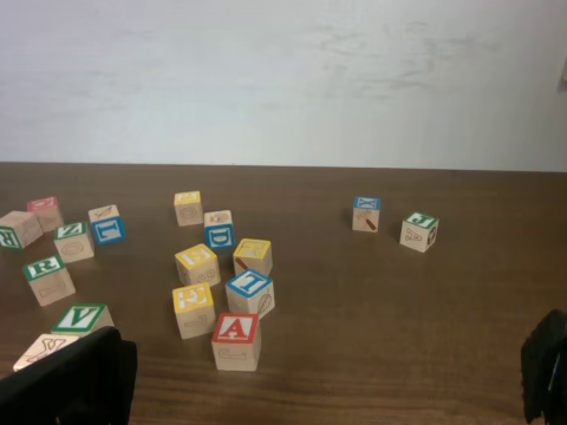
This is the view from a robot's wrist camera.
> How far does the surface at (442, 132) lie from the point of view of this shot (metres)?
0.580
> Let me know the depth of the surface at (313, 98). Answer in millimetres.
577
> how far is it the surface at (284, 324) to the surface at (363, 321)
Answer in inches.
2.7
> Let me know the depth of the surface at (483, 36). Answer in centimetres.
50.4
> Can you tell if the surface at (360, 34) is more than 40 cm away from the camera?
yes
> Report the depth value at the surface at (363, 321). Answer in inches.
13.0
